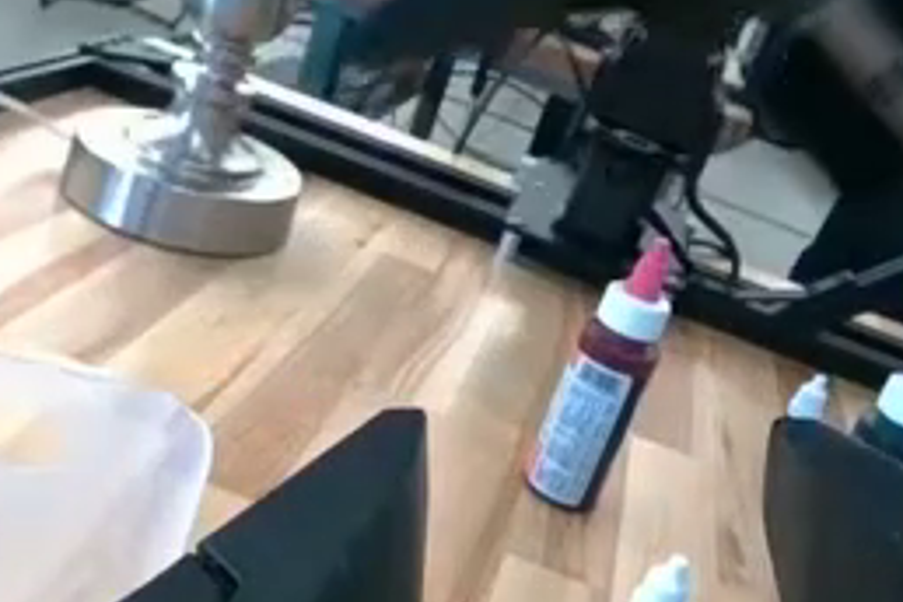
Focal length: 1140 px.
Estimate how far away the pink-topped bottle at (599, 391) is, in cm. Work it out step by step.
Actual span ≈ 12.0 cm
Opposite edges: (550, 502), (664, 246)
Span in pixels = √((664 − 550)² + (502 − 246)²) = 280 px
Distance = focal length × actual span / span in pixels = 1140 × 12.0 / 280 = 48.9 cm
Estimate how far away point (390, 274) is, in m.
0.666
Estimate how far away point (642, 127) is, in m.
0.730
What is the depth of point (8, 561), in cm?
34.7
